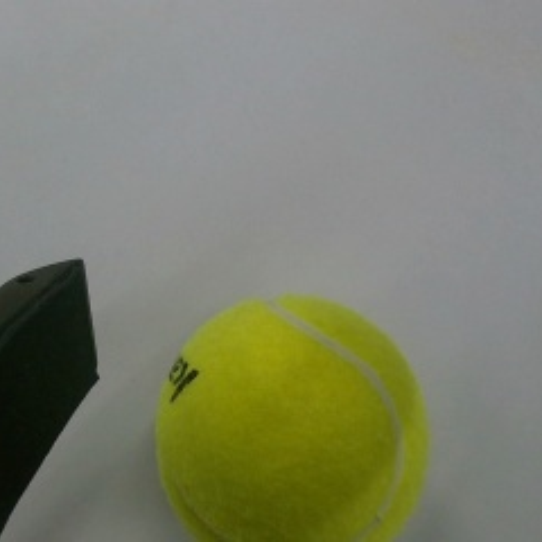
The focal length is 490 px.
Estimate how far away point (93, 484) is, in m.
0.140
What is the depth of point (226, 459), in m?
0.094
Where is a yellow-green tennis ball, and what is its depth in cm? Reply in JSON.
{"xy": [292, 427], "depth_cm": 9.3}
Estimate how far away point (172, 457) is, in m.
0.101
